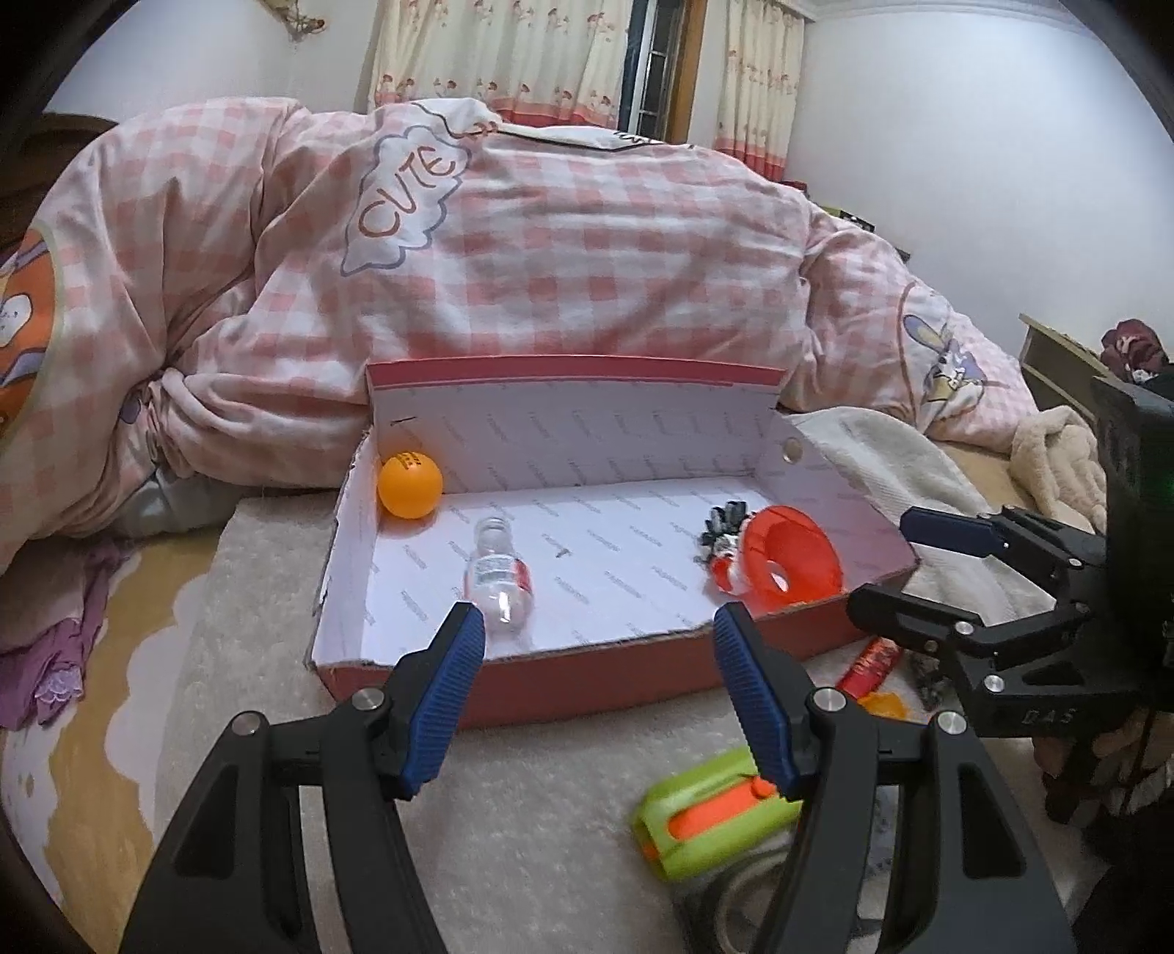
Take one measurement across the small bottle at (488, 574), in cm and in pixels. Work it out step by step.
Actual size ≈ 3.0 cm
Endpoints: (466, 574), (529, 574)
Size in pixels = 529 − 466 = 63 px
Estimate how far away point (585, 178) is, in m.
0.253
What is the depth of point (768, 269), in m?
0.315
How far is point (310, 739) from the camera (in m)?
0.063
